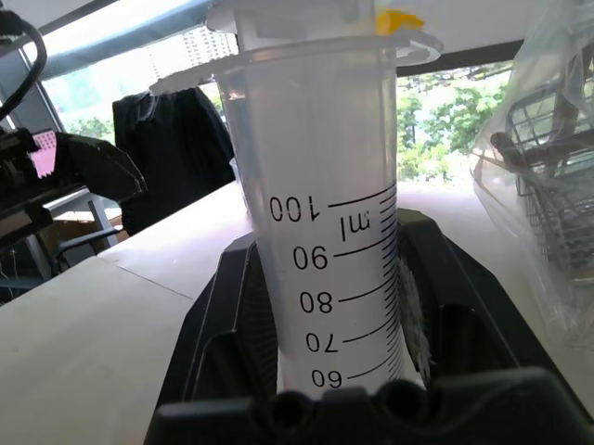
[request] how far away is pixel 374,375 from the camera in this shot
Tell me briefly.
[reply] The camera is separated from pixel 374,375 by 8.8 cm.
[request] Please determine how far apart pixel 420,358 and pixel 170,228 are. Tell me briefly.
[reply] The segment joining pixel 420,358 and pixel 170,228 has a length of 67.3 cm.
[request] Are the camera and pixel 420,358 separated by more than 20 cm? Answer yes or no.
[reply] no
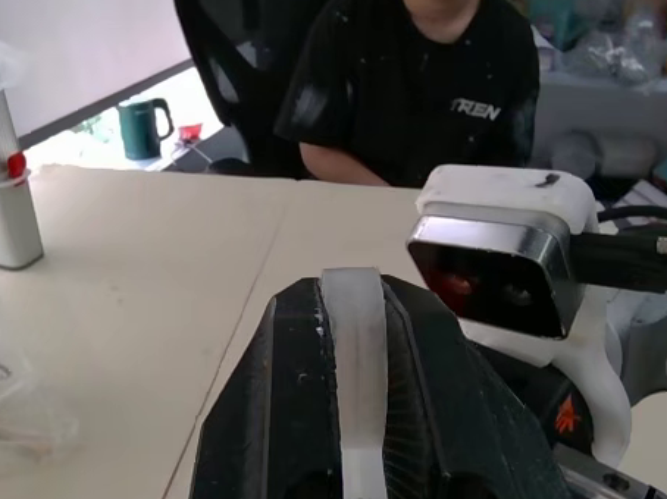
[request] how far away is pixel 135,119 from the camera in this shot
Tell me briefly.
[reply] The camera is separated from pixel 135,119 by 157.7 cm.
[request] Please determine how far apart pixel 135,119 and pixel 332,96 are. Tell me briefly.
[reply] The segment joining pixel 135,119 and pixel 332,96 has a length of 77.7 cm.
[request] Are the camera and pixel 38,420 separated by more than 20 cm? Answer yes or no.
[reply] yes
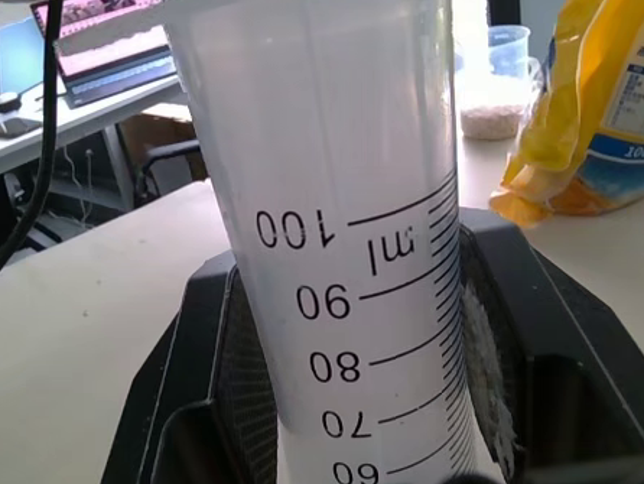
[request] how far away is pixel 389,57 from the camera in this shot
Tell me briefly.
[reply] The camera is separated from pixel 389,57 by 6.4 cm.
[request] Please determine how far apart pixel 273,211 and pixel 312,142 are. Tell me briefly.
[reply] The segment joining pixel 273,211 and pixel 312,142 has a length of 1.0 cm.
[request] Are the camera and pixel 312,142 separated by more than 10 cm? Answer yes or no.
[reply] no
